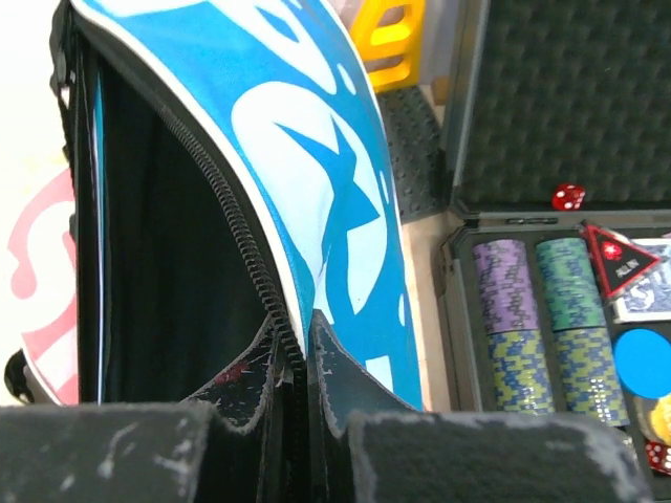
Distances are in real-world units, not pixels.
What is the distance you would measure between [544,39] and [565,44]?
0.017 m

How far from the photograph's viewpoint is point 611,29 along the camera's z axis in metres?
0.321

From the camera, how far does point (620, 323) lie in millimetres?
353

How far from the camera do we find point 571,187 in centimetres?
37.4

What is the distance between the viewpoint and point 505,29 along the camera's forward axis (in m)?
0.307

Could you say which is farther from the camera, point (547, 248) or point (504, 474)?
point (547, 248)

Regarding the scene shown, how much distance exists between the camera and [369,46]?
0.372 meters

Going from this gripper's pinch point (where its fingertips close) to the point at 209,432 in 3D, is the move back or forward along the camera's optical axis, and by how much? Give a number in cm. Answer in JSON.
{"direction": "back", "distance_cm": 11.5}

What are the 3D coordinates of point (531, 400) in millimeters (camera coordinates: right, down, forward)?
(133, 102, 314)

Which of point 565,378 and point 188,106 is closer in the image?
point 188,106

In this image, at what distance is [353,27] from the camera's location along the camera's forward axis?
36.1cm

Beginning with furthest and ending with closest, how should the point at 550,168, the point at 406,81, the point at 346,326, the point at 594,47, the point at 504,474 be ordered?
the point at 406,81 > the point at 550,168 > the point at 594,47 > the point at 346,326 > the point at 504,474

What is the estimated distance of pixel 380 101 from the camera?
424mm

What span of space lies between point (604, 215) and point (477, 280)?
0.127 m

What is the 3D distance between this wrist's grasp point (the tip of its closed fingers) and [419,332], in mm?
253

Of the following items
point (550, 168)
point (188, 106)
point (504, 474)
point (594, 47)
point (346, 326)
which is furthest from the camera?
point (550, 168)

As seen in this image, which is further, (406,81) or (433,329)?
(406,81)

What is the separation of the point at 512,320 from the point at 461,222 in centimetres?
9.5

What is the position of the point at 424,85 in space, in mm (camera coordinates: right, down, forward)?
(85, -160, 441)

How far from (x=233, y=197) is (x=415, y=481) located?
0.092 m

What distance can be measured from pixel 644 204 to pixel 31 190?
1.705ft

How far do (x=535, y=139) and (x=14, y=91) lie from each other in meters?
0.454

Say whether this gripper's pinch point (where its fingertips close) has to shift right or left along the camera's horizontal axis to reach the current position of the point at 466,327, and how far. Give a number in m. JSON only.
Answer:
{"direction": "right", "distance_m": 0.109}

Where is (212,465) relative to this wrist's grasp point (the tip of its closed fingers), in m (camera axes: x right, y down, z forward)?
(0.002, -0.004, -0.113)

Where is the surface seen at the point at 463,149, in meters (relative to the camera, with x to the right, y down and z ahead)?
(0.095, -0.076, 0.341)

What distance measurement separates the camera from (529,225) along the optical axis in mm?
365

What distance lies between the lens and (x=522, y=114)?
0.341m
